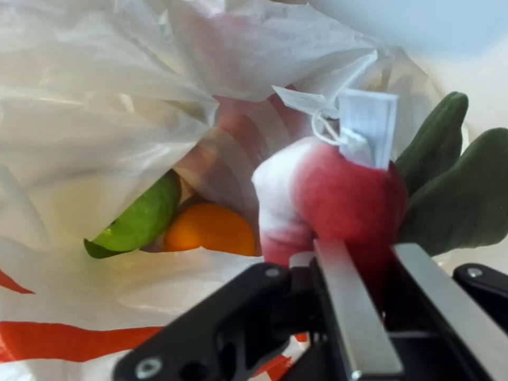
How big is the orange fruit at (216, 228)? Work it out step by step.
True span ≈ 6.7 cm
Edge pixels: (169, 226), (251, 231)
Span in the image = √((251 - 169)² + (231 - 226)²) = 82 px
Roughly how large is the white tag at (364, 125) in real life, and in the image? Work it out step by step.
True span ≈ 2.4 cm
Edge pixels: (360, 164), (369, 91)
Span in the image = √((369 - 360)² + (164 - 91)²) = 74 px
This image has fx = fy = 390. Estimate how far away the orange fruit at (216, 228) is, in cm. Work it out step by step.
Distance from the camera = focal length × true span / span in the image = 390 × 6.7 / 82 = 31.9 cm
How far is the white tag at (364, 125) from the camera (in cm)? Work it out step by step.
Distance from the camera = focal length × true span / span in the image = 390 × 2.4 / 74 = 12.6 cm
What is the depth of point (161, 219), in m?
0.301
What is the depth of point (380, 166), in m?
0.132
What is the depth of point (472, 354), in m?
0.079
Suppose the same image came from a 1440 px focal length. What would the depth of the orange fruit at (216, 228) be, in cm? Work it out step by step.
Distance from the camera = focal length × true span / span in the image = 1440 × 6.7 / 82 = 117.7 cm
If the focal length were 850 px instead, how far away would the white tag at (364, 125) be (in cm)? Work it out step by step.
Distance from the camera = focal length × true span / span in the image = 850 × 2.4 / 74 = 27.6 cm
